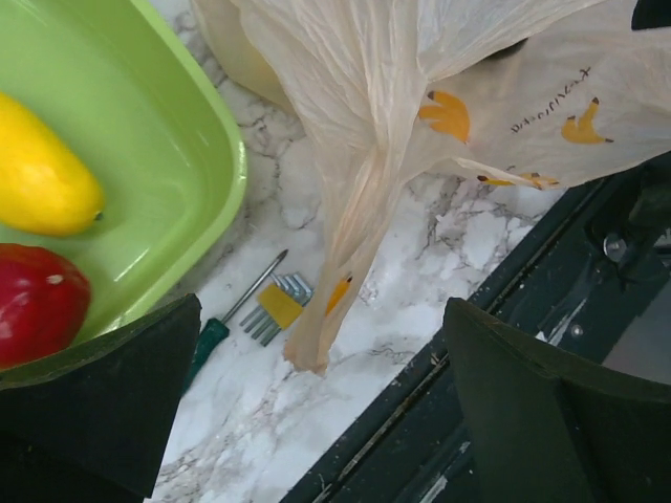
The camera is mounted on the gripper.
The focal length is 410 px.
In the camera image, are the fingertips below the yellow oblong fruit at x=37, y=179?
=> Yes.
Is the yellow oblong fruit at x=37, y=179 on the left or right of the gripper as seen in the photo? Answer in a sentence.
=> The side of the gripper that the yellow oblong fruit at x=37, y=179 is on is the left.
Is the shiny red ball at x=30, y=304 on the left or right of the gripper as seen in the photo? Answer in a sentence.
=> The side of the gripper that the shiny red ball at x=30, y=304 is on is the left.
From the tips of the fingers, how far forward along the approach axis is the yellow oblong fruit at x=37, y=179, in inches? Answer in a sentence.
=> Only counting the approach direction, the yellow oblong fruit at x=37, y=179 is forward of the fingertip plane by 4.0 in.
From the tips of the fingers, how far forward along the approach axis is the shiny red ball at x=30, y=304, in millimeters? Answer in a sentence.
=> Along the tool axis, the shiny red ball at x=30, y=304 sits beyond the tool tip by 36 mm.
